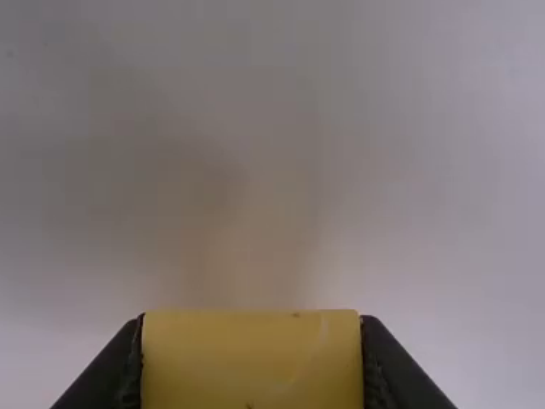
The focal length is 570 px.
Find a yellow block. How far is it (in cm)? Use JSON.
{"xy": [252, 396], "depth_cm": 7.7}
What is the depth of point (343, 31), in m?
0.089
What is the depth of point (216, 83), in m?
0.091
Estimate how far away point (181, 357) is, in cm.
7.9
